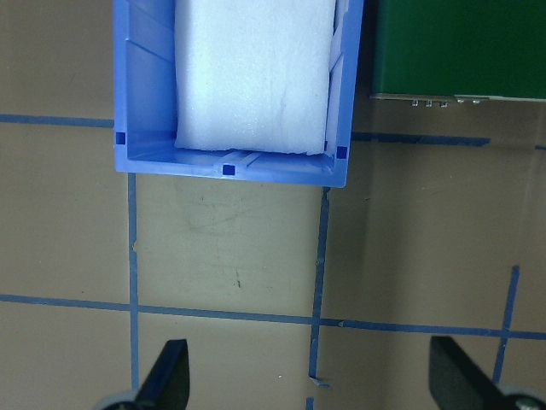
Could you estimate how far point x=184, y=125 is from the camera (centimetres)? Leave out the unit. 43.7
Estimate the distance between the camera and point x=481, y=246. Report lengths in centimetres. Leave out the unit. 48.3
Now determine: point x=400, y=135 or point x=529, y=52, which is farther from the camera? point x=400, y=135
How far away does point x=259, y=316 sit from the point where this was shot (centimetres)? Leave out the unit. 51.6
